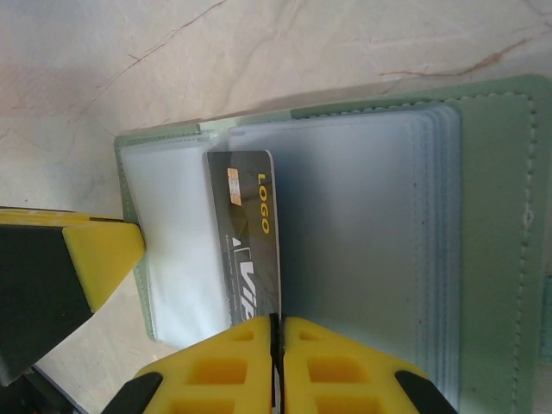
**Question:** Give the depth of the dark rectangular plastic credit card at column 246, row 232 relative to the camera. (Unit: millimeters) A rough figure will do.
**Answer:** 108 mm.

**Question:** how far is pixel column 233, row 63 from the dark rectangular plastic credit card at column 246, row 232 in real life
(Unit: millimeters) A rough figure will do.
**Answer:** 56 mm.

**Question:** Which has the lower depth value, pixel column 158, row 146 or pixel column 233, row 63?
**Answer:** Pixel column 233, row 63.

